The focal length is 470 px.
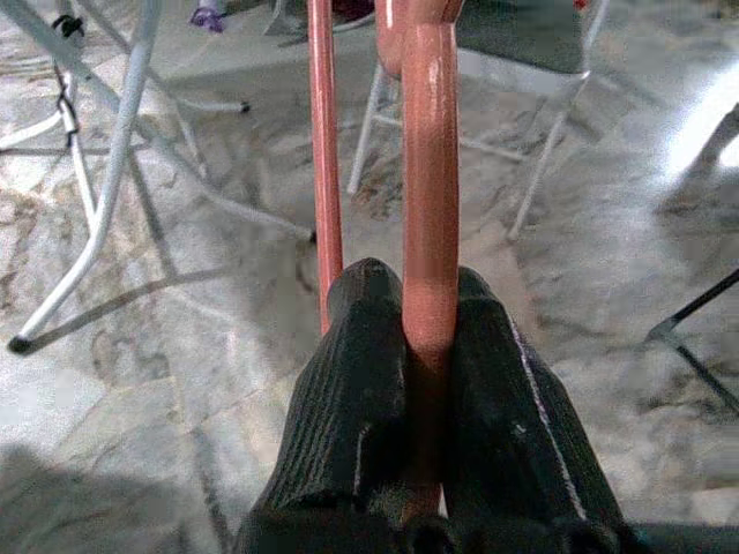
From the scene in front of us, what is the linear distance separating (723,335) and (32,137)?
1661 millimetres

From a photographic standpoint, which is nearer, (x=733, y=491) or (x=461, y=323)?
(x=461, y=323)

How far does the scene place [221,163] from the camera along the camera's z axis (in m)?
1.161

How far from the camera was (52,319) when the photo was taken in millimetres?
880

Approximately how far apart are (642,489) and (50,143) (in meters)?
1.483

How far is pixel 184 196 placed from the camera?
1.085 meters

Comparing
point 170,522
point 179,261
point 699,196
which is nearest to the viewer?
point 170,522

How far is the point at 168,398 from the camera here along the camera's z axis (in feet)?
2.713

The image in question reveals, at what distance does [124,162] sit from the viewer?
0.724m

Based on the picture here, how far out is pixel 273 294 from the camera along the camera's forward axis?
0.968 metres

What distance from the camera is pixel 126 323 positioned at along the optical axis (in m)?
0.893

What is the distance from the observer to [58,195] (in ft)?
3.418

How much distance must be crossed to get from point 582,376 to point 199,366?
763 mm

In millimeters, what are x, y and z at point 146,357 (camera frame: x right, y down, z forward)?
(-414, 159, 863)

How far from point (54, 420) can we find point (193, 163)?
25.34 inches

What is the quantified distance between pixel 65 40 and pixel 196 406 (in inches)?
23.47

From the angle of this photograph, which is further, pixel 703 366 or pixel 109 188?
pixel 703 366

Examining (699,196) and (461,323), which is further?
(699,196)

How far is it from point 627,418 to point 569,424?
1.029 meters

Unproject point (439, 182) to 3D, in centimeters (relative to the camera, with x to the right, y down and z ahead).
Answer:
(1.0, -1.2, 6.5)

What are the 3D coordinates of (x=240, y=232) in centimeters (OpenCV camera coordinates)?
(-28.7, -8.8, 104.5)

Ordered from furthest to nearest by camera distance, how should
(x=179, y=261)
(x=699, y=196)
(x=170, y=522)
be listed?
(x=699, y=196) → (x=179, y=261) → (x=170, y=522)

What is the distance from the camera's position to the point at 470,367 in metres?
0.062
